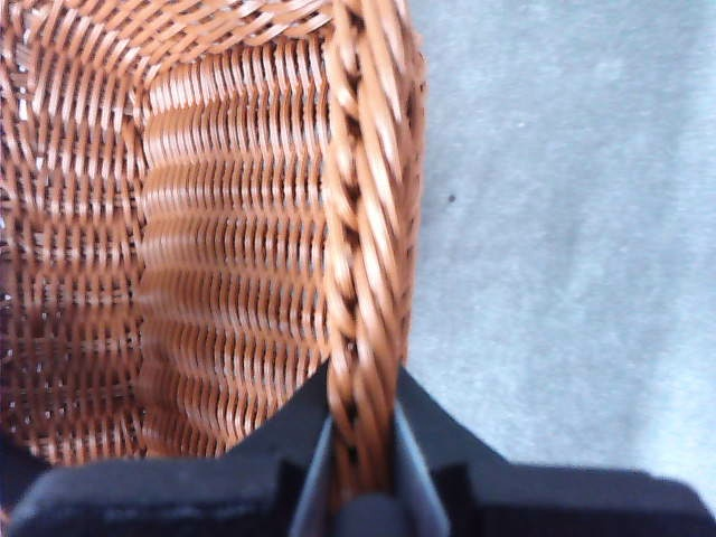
I need to know which of point column 459, row 267 and point column 31, row 478 is farther from the camera. Reply in plain English.
Point column 459, row 267.
Please identify which of point column 518, row 125 and point column 3, row 162 is nearest the camera. Reply in plain English.
It's point column 3, row 162.
Estimate, in the real 3D scene, the distance from point column 31, row 478 to point column 3, row 162. Reply in plain English.
Just about 11.8 centimetres.
Less than 30 centimetres from the camera: is that where point column 613, row 96 is?
Yes
depth of point column 452, row 352
Reply in plain English.
It's about 23.4 centimetres away.
Tell me the distance from the viewpoint to point column 149, row 214. Reply in plain English.
Around 21.8 centimetres.
What is the distance between point column 149, row 214 and point column 613, row 96, measured point to point? Reply in plain English.
roughly 20.5 centimetres
